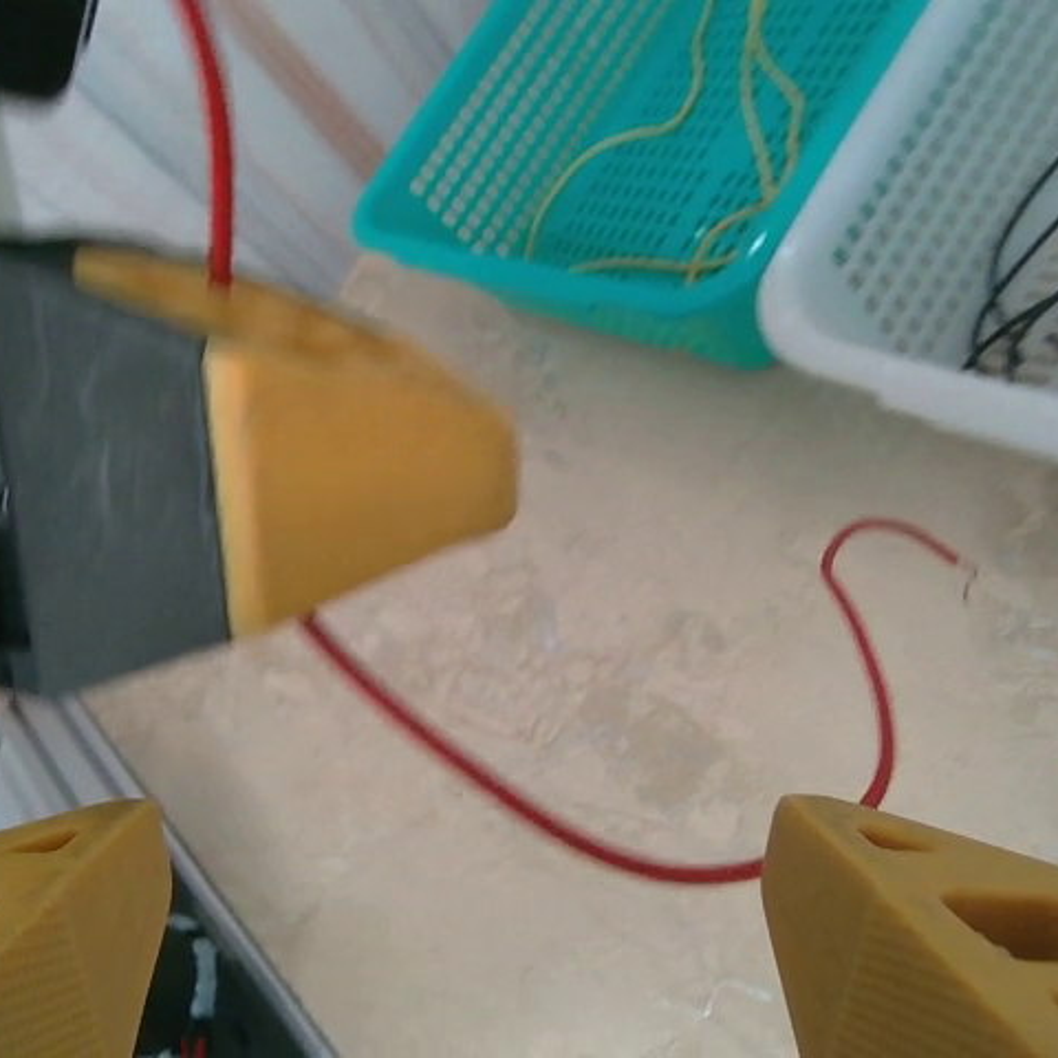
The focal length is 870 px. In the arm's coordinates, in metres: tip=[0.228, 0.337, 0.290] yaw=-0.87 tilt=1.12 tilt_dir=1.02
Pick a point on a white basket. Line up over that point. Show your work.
White basket: at (876, 281)
Spot straight below the gripper: (911, 995)
Error right in the picture ≈ 0.059 m, after correcting for the viewing angle (in raw pixels, the point is left of the landing spot)
Error up in the picture ≈ 0.236 m
Picture right, in the arm's axes = (cos(yaw), sin(yaw)) = (cos(-0.87), sin(-0.87)) = (0.645, -0.764)
Picture up, in the arm's axes = (-sin(yaw), cos(yaw)) = (0.764, 0.645)
Move = error right × picture right + error up × picture up = 0.059 × (0.645, -0.764) + 0.236 × (0.764, 0.645) = (0.218, 0.107) m
Goal = tip + move = (0.228, 0.337) + (0.218, 0.107) = (0.446, 0.444) m
Distance to move = √(0.218² + 0.107²) = 0.243 m
Lined up to begin with (within 0.02 m)? 0.243 ≥ 0.02, so no
